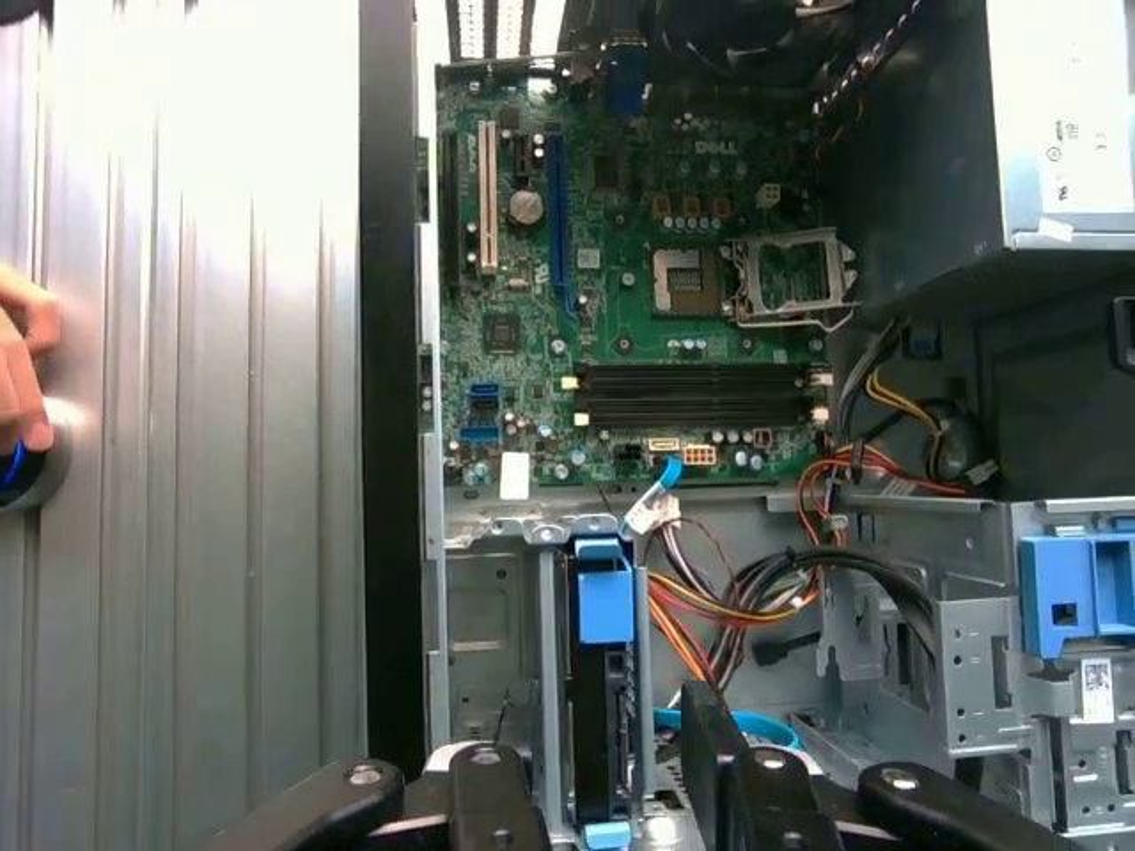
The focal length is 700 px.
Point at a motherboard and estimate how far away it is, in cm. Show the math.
Location: (644, 279)
Edge pixels: (643, 113), (646, 480)
Apparent size = √((646 - 643)² + (480 - 113)²) = 367 px
True size ≈ 22.1 cm
Distance = focal length · true size / apparent size = 700 · 22.1 / 367 = 42.2 cm
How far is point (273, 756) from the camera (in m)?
0.393
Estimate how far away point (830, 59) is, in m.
0.371
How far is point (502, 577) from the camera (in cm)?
40.9
